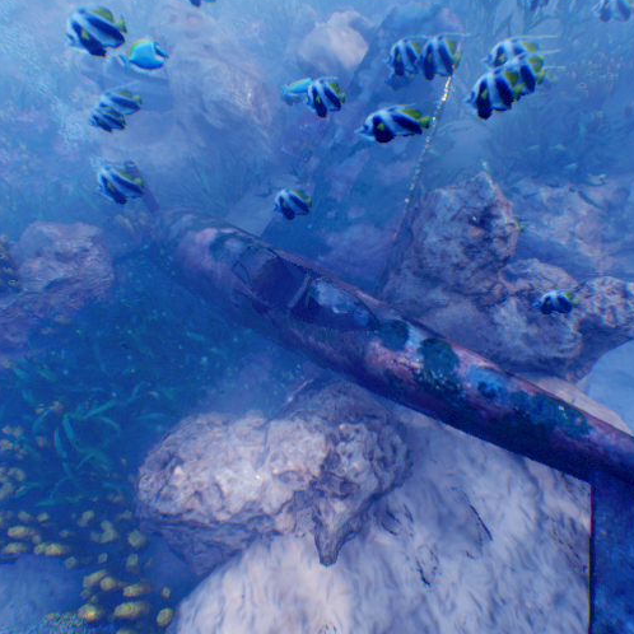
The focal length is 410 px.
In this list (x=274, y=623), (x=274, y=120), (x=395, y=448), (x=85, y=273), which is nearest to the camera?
(x=274, y=623)

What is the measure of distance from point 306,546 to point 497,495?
86.7 inches

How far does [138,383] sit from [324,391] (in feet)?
8.99

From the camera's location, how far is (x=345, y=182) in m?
7.64

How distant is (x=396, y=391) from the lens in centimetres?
481

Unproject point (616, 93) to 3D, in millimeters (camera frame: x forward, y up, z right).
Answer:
(8698, 5033, 6737)

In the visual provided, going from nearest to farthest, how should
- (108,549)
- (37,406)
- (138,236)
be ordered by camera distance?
(108,549), (37,406), (138,236)

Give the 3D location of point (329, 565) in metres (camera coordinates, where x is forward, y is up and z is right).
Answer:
(4.67, -2.70, 0.14)

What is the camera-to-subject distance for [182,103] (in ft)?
31.1

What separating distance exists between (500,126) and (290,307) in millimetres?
6713

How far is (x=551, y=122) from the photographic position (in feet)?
28.5

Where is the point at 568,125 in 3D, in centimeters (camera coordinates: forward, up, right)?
(851, 419, 549)

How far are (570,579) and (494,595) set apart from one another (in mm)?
758

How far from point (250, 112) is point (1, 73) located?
421 inches

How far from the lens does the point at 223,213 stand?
9.10 meters

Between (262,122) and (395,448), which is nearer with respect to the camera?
(395,448)

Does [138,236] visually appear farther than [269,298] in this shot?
Yes

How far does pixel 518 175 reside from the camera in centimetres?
838

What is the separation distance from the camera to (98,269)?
7.90m

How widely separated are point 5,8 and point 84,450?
15.9m

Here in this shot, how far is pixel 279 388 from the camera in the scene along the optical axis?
639cm

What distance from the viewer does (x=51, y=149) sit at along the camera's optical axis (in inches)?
487
